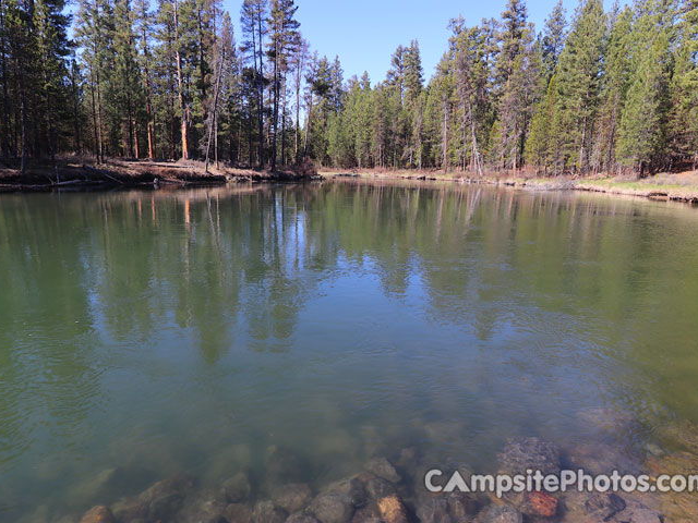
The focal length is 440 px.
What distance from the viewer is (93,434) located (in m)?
4.91

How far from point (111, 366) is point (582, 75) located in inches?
2407

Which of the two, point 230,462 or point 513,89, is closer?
point 230,462

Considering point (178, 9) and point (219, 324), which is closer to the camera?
point (219, 324)

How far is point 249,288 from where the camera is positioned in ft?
33.4

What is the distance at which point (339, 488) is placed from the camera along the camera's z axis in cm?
419

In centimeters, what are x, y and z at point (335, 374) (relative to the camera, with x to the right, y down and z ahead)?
(-20, 162, 634)

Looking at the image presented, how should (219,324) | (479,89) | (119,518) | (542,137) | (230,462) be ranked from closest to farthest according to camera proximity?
(119,518), (230,462), (219,324), (542,137), (479,89)

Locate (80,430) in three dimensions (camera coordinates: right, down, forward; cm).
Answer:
(-303, 191, 496)

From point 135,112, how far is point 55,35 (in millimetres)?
11176

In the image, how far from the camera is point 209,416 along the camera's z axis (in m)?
5.27

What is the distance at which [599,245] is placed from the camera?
16.3 m

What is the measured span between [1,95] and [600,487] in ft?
153

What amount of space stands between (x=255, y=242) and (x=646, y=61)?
156 ft

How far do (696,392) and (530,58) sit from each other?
6817 cm

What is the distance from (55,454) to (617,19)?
79974mm

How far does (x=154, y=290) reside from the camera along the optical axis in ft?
32.1

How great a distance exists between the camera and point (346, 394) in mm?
5816

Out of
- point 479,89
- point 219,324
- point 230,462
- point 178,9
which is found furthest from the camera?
point 479,89

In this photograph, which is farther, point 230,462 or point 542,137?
point 542,137

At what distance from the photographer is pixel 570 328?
8.34m

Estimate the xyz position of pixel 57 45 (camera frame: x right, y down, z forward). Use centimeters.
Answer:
(-2434, -1805, 3673)

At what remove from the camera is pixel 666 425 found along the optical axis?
17.6ft
